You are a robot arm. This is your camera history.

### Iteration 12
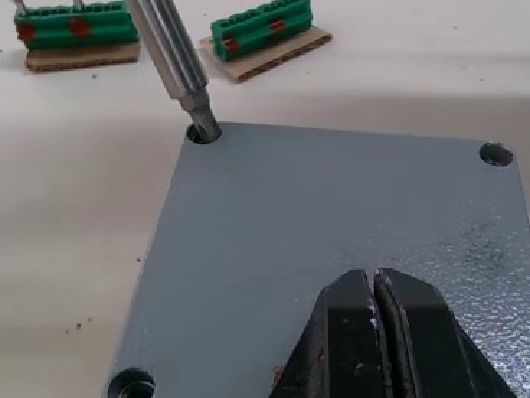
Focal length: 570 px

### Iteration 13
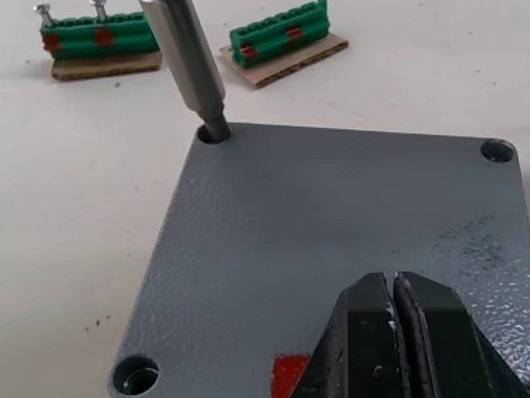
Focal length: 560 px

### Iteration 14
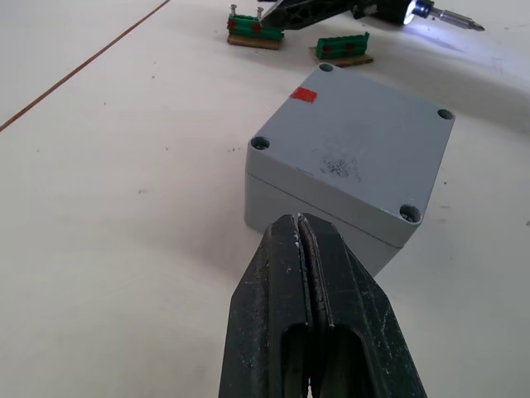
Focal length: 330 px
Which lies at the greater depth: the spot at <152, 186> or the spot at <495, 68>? the spot at <495, 68>
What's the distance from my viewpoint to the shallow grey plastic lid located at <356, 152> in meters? 0.135 m
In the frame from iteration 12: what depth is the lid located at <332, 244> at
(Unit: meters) 0.114 m
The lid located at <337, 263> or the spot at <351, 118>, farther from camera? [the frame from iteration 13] the spot at <351, 118>
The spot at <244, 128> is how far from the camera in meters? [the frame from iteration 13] 0.138 m
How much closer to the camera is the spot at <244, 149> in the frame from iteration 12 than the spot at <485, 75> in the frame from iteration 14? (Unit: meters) 0.166 m
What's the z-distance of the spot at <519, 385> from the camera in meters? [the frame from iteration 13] 0.064 m
